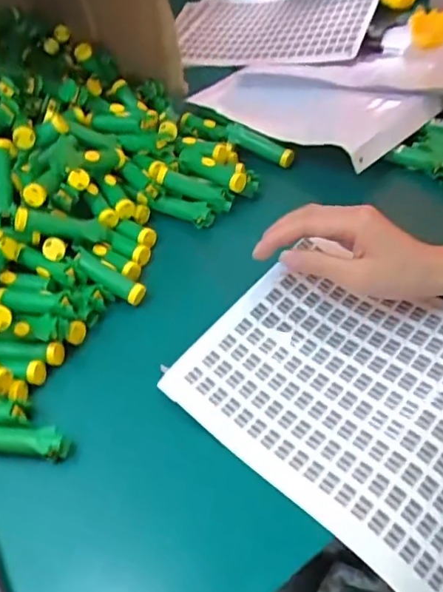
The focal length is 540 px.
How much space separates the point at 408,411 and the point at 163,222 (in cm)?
30.1

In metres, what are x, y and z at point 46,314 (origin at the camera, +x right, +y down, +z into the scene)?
(-0.146, 0.016, 0.448)

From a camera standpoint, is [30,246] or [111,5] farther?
[111,5]

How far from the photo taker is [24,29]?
31.41 inches

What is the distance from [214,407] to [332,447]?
9.1 centimetres

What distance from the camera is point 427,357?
1.346 feet

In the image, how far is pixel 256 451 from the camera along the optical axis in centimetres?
38.6

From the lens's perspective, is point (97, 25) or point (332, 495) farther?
point (97, 25)

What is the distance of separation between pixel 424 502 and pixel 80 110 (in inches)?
19.72

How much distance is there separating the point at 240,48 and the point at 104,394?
0.561 meters

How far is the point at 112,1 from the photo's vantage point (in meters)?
0.634

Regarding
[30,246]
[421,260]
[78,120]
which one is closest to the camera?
[421,260]

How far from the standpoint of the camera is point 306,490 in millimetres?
363

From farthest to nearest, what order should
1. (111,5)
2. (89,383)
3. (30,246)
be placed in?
(111,5), (30,246), (89,383)

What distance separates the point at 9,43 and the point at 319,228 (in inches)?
25.37

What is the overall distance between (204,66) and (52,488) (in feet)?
1.975

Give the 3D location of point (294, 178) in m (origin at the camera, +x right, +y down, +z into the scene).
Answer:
(0.078, -0.124, 0.570)

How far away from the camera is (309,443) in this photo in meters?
0.383

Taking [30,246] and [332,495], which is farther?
[30,246]

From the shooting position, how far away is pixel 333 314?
17.71 inches

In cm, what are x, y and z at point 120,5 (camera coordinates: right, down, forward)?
(-11.8, -33.6, 62.8)

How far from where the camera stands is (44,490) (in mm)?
411

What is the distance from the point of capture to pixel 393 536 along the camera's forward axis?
344 millimetres
